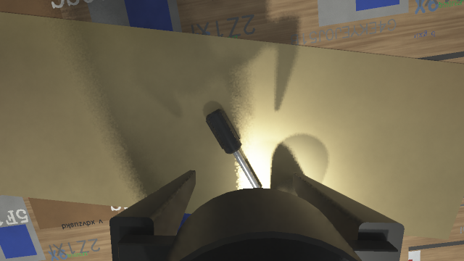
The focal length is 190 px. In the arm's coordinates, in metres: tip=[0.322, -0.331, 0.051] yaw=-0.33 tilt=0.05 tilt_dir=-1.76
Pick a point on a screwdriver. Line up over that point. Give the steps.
Screwdriver: at (229, 140)
Going straight down, the gripper lands at: (240, 149)
Error right in the picture ≈ -0.015 m
Error up in the picture ≈ 0.018 m
Picture right, in the arm's axes = (cos(yaw), sin(yaw)) = (cos(-0.33), sin(-0.33)) = (0.946, -0.324)
Picture up, in the arm's axes = (-sin(yaw), cos(yaw)) = (0.324, 0.946)
Move = error right × picture right + error up × picture up = -0.015 × (0.946, -0.324) + 0.018 × (0.324, 0.946) = (-0.008, 0.022) m
Goal = tip + move = (0.322, -0.331) + (-0.008, 0.022) = (0.314, -0.309) m
Distance to move = √((-0.008)² + 0.022²) = 0.023 m
Lined up to begin with (within 0.02 m)? 0.023 ≥ 0.02, so no
